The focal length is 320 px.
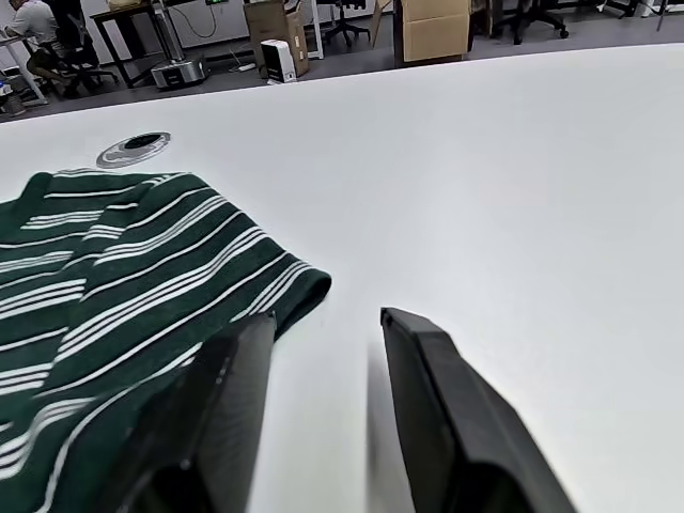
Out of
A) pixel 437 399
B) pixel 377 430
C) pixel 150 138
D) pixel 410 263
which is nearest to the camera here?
pixel 437 399

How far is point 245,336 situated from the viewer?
8.0 centimetres

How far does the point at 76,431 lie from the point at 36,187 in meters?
0.23

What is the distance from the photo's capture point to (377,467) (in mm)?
97

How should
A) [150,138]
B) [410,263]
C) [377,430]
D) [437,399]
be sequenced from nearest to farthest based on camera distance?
[437,399] → [377,430] → [410,263] → [150,138]

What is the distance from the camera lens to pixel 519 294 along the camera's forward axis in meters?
0.14

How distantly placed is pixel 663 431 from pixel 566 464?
33 mm

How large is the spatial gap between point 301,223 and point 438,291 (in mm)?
87

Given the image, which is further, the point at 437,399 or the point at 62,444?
the point at 62,444

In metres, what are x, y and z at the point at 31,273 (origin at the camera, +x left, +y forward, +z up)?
(0.175, 0.182, 0.003)

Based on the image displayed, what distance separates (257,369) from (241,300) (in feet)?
0.21

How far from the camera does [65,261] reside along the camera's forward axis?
186mm

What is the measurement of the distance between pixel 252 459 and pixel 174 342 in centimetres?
7.5

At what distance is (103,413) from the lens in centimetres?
11.3

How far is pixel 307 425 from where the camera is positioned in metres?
0.11

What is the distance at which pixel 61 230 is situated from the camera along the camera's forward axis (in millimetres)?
213

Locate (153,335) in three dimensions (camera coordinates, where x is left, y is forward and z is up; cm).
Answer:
(7.9, 13.7, -2.4)

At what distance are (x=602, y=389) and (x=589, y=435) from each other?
0.058ft

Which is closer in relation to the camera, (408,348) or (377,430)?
(408,348)

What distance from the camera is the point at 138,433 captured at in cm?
5.7

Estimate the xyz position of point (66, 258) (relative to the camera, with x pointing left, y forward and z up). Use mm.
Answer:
(158, 188, 12)

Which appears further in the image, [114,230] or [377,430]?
[114,230]

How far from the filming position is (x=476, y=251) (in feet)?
0.52
